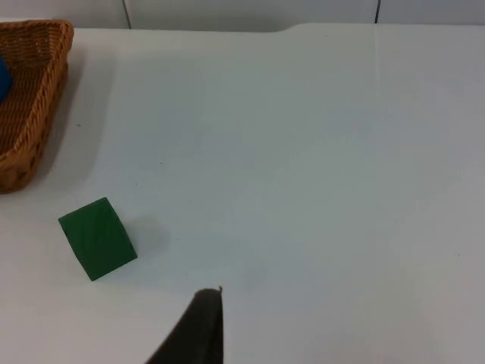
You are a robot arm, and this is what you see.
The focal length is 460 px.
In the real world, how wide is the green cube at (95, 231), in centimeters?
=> 5 cm
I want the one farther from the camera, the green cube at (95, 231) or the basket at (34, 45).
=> Looks like the basket.
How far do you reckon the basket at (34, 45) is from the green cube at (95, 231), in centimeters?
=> Around 38 cm.
